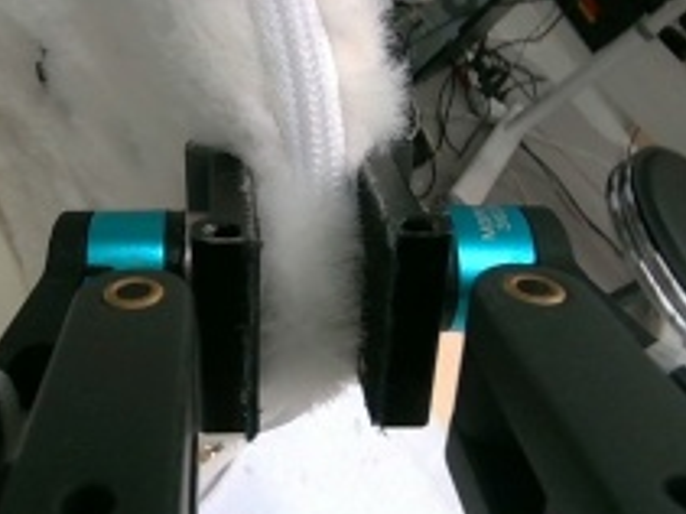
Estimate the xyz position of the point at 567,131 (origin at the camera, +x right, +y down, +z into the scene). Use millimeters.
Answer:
(626, -359, 2110)

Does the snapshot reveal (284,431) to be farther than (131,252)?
Yes

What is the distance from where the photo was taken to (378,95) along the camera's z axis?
0.112m

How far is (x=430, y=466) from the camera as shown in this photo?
1.006ft

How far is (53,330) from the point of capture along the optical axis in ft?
0.244

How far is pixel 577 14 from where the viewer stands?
2592 mm

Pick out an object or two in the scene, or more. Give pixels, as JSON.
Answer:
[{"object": "white cord", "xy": [297, 79]}]

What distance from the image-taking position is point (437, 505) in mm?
299

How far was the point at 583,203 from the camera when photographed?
1947mm

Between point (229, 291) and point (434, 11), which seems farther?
point (434, 11)

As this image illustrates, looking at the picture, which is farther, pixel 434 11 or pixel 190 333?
pixel 434 11

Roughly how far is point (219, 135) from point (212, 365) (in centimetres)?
3.7

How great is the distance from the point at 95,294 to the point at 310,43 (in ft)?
0.169

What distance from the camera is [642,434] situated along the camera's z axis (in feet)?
0.205

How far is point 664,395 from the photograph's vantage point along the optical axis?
68 millimetres

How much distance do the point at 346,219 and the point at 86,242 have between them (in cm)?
3.9

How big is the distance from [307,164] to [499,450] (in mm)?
48

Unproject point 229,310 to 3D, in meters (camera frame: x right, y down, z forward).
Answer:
(-0.014, 0.007, 0.086)
